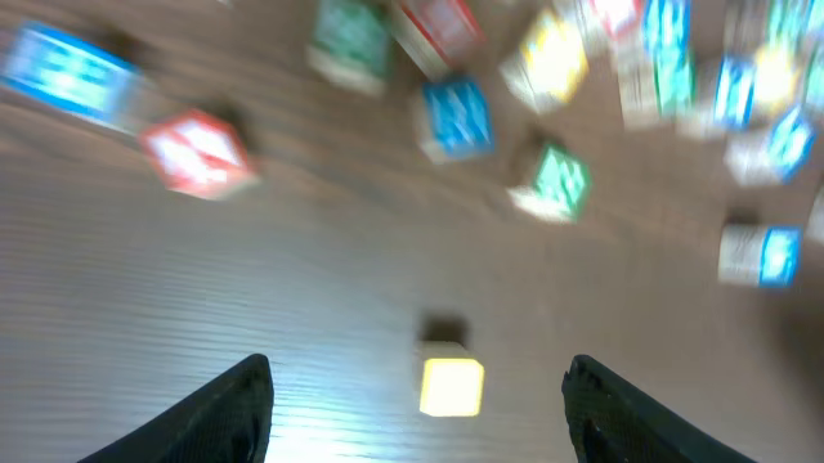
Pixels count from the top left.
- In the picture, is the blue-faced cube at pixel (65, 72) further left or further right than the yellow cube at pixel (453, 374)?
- Left.
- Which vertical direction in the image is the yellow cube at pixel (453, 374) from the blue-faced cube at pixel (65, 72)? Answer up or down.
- Down.
